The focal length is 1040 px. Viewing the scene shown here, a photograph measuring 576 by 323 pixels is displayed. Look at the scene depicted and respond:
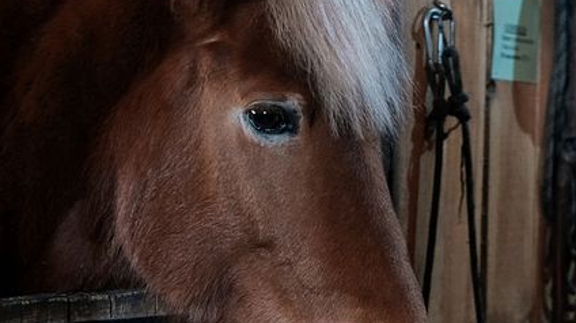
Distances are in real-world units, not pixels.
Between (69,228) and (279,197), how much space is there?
0.36 m

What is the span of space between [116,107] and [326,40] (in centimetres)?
34

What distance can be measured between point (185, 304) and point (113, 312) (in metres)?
0.11

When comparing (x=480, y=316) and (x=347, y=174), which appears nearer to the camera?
(x=347, y=174)

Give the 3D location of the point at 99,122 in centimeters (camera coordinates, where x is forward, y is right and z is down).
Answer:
(148, -27, -6)

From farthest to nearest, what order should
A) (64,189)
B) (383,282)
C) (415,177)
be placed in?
(415,177) > (64,189) > (383,282)

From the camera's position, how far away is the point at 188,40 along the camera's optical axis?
4.66 ft

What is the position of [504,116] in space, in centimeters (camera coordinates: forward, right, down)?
(238, 49, -10)

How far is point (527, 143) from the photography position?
8.08 feet

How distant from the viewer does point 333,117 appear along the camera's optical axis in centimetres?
133

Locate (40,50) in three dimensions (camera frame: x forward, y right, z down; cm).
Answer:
(159, -39, -17)

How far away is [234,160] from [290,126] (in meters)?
0.08

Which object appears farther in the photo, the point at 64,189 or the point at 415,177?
the point at 415,177

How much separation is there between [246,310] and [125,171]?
10.3 inches

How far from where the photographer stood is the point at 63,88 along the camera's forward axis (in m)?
1.51

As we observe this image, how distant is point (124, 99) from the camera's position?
1459mm

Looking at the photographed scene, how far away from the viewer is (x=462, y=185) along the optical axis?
2.19 m

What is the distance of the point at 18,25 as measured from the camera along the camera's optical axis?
1723 millimetres

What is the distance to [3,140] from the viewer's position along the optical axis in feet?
5.08

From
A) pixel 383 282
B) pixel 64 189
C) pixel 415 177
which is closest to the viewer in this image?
pixel 383 282

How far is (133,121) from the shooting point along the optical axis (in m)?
1.43

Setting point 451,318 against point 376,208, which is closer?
point 376,208

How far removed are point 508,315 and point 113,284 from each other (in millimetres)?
1220
